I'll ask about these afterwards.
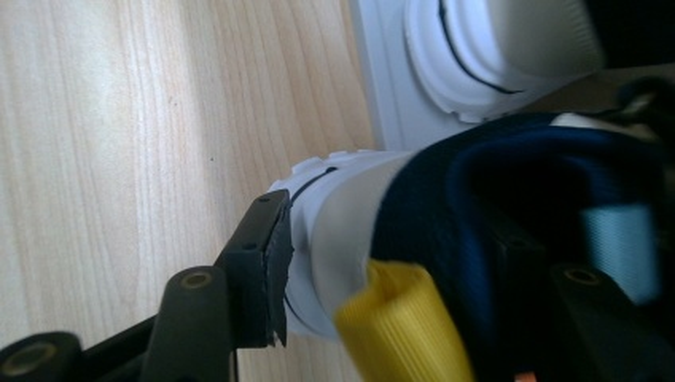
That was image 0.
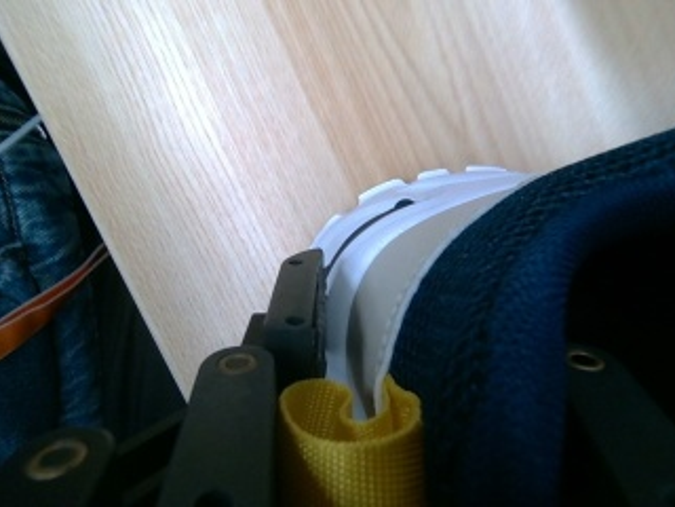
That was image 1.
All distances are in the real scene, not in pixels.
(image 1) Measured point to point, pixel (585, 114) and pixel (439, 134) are 0.044 m apart.
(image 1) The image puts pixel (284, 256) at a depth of 0.151 m.
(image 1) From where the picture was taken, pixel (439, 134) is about 0.143 m away.
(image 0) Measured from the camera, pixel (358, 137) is 0.181 m away.
